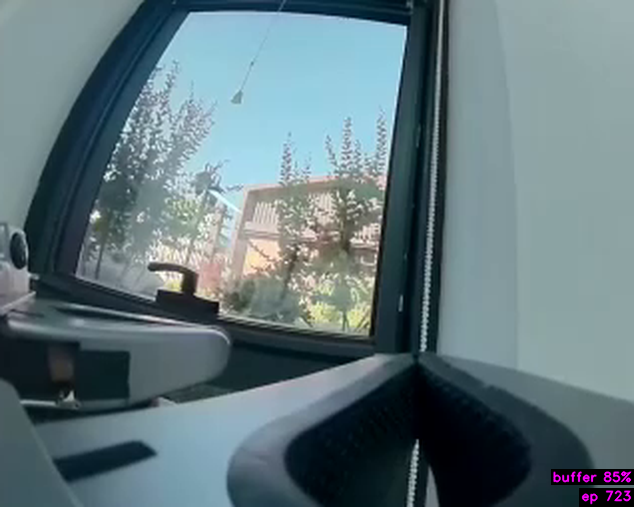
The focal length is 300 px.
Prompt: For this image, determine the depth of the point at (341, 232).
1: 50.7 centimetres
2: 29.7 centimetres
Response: 1

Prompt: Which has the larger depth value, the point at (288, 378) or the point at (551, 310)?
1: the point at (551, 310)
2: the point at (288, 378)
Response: 2

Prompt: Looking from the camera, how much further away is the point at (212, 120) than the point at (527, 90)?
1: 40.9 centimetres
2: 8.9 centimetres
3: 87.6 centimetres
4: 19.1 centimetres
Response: 1

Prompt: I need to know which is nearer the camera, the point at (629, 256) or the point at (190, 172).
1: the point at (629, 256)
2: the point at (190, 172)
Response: 1

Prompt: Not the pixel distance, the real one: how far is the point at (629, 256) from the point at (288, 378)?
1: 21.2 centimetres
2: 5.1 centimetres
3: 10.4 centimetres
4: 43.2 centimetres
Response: 4

